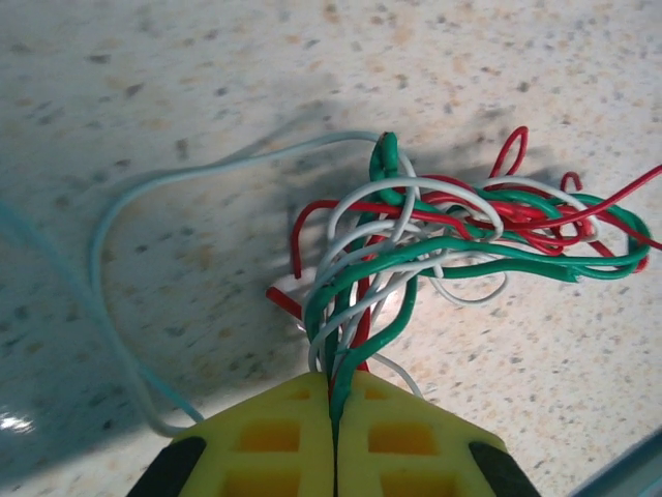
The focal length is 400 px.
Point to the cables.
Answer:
(434, 233)

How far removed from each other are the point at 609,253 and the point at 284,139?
0.133 metres

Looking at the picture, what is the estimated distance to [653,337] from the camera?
19.7cm

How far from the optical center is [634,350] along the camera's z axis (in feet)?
0.629

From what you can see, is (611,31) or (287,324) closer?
(287,324)

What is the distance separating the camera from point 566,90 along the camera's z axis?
0.133 metres

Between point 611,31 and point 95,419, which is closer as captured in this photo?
point 95,419

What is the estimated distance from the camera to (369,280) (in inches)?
3.55

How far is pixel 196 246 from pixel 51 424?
4.9 cm

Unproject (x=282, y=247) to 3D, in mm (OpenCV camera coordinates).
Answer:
(-12, 0, 101)

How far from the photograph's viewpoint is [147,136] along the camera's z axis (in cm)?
8.3

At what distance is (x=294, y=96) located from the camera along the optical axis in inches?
3.71

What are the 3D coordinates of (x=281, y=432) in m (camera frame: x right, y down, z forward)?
(-0.009, 0.032, 0.070)

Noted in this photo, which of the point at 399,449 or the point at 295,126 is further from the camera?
the point at 295,126

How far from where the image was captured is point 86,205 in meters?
0.081

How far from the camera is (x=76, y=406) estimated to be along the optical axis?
3.46 inches

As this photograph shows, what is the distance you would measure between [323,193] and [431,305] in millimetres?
53

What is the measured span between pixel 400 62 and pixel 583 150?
8.4cm
